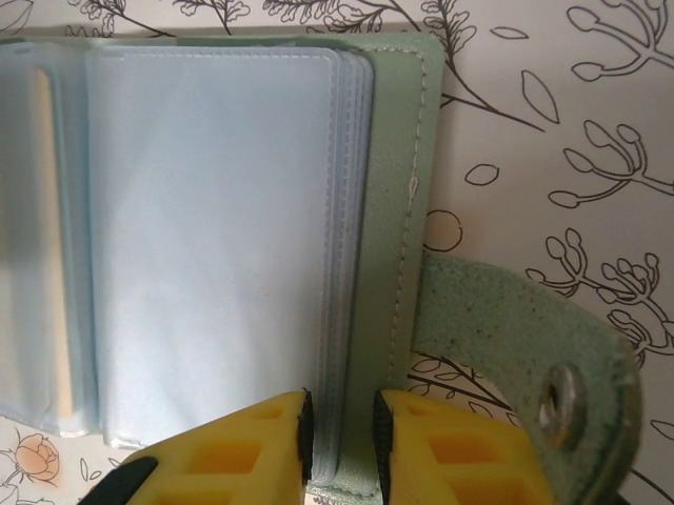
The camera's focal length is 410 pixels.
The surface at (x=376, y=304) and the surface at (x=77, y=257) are 8 centimeters apart.
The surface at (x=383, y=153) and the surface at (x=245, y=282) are 4 centimeters apart.
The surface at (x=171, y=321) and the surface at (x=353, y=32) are 8 centimeters apart.
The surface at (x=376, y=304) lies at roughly 9 centimeters from the camera.
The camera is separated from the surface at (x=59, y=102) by 9 centimeters.
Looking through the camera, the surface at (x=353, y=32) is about 8 centimeters away.
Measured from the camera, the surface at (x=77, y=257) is 10 centimeters away.
